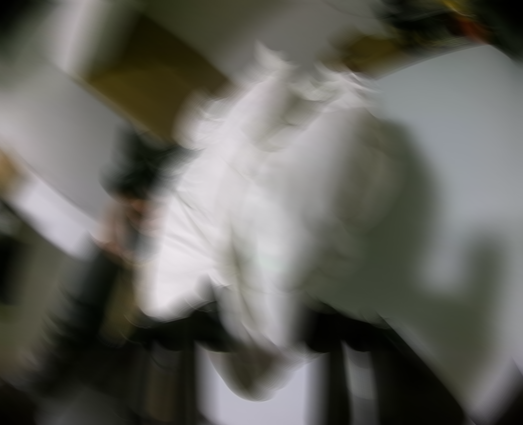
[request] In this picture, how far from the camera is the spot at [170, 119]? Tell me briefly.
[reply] I'd estimate 0.928 metres.
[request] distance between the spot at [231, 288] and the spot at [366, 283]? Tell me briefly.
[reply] It comes to 0.184 metres.
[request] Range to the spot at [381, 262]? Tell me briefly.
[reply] Somewhere near 0.191 metres.
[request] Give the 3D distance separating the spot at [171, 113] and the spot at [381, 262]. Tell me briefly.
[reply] About 1.158 metres.
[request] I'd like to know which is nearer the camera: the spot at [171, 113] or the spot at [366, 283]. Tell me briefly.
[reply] The spot at [366, 283] sits closer.
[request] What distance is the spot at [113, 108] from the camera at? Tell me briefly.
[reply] 0.696 metres, roughly.
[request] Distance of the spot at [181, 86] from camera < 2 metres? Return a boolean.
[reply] True
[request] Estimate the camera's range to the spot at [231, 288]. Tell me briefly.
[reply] 0.073 metres from the camera.
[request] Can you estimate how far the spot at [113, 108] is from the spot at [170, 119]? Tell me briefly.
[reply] They're about 0.337 metres apart.
